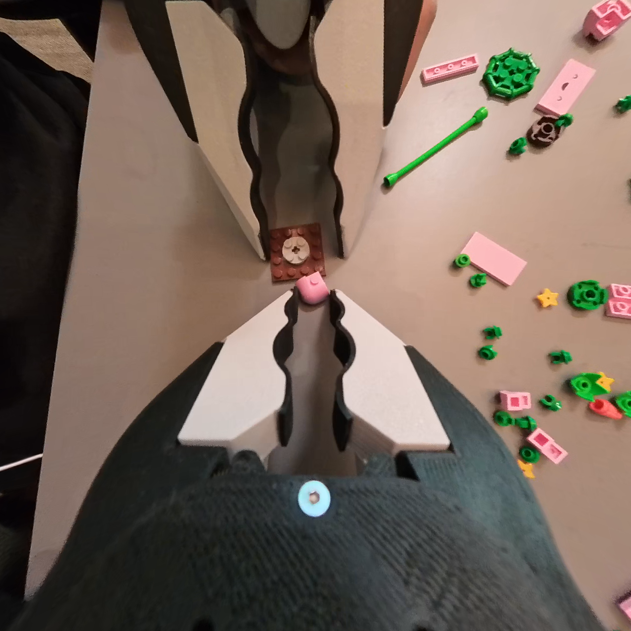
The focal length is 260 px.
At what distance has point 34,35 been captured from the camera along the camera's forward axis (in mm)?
1083

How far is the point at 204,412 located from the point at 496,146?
0.204 m

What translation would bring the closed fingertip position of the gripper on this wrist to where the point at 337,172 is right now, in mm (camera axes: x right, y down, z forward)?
(10, -51, -32)

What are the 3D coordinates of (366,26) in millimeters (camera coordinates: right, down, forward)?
(18, -100, 92)

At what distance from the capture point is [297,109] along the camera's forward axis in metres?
0.169

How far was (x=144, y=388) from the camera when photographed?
0.163 metres

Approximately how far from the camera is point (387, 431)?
0.215ft

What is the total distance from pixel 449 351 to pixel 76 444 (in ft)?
0.761

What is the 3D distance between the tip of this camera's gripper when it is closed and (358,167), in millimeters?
65

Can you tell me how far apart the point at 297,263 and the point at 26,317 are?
0.554ft

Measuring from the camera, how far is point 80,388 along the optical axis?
167 mm

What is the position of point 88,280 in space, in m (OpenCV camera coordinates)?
(-0.149, -0.023, 0.173)

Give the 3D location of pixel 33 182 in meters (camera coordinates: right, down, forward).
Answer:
(-0.173, -0.082, 0.162)

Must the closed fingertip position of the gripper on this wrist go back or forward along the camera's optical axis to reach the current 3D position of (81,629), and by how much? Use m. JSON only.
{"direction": "back", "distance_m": 0.116}

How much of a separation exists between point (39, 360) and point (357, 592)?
22.5 centimetres

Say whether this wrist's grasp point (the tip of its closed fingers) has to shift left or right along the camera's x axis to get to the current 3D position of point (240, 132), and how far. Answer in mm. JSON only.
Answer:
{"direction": "left", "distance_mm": 33}

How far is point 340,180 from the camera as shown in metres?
0.123

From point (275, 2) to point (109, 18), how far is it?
7.05 inches

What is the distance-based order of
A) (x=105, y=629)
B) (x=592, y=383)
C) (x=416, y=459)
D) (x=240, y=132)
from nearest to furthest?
(x=105, y=629)
(x=416, y=459)
(x=240, y=132)
(x=592, y=383)

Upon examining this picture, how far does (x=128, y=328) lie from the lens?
0.550 ft

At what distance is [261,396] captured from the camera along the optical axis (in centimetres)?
7.4

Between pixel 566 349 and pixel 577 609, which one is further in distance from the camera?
pixel 566 349

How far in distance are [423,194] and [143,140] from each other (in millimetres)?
187

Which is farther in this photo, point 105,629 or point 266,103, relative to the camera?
point 266,103

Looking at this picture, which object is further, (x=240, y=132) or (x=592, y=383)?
(x=592, y=383)

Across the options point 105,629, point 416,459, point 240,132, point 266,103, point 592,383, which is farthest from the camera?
point 266,103

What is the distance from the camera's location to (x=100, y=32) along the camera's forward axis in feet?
0.616
